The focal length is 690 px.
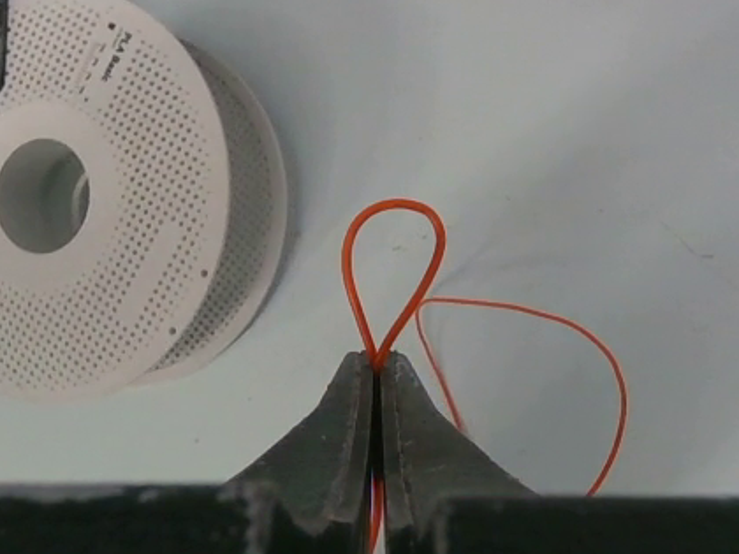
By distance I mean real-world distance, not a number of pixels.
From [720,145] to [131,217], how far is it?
0.30m

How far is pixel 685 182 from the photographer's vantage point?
13.66 inches

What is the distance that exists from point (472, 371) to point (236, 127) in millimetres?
168

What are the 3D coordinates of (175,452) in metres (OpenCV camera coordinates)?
(-0.105, 0.095, 0.372)

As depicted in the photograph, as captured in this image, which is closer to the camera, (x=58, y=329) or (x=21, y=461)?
(x=58, y=329)

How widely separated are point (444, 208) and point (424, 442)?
11.29 inches

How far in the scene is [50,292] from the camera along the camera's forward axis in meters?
0.34

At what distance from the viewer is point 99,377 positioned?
0.32 metres

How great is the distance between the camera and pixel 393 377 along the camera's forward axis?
0.12 meters

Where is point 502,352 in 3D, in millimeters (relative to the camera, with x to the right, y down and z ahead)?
(67, 38, 347)

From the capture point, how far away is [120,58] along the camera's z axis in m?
0.33

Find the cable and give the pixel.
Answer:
(398,203)

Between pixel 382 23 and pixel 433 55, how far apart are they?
0.127ft

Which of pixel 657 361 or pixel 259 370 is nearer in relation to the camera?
pixel 657 361

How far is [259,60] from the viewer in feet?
1.38

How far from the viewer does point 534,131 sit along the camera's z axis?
0.37 m

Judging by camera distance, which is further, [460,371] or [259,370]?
[259,370]

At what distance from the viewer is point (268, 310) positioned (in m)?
0.38
